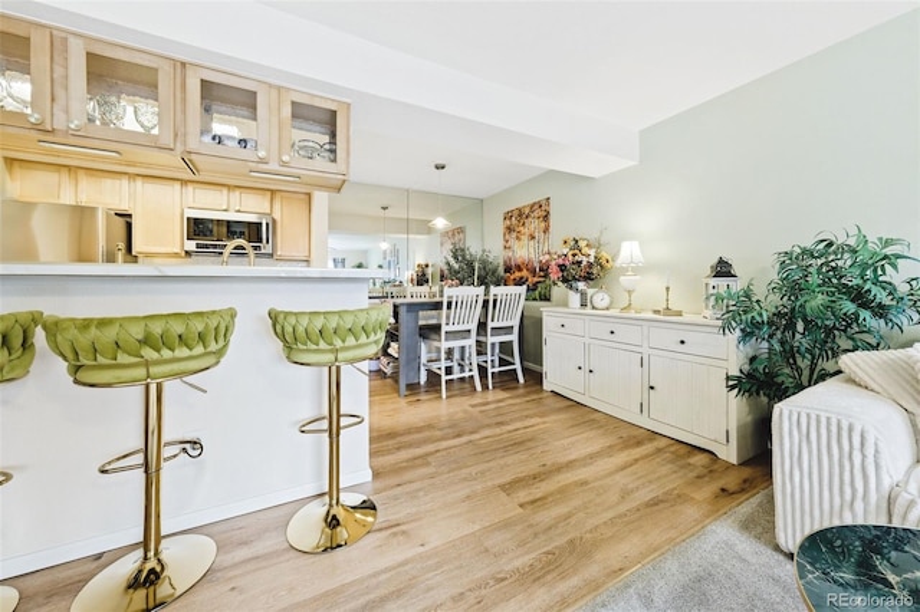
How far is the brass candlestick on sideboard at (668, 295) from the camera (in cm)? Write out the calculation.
Edge pixels: (666, 273), (666, 316)
Physical span ~ 34.8 cm
Apparent span = 316 - 273 = 43 px
Focal length ~ 330 px
Distance = focal length * physical span / apparent span = 330 * 34.8 / 43 = 267.1 cm
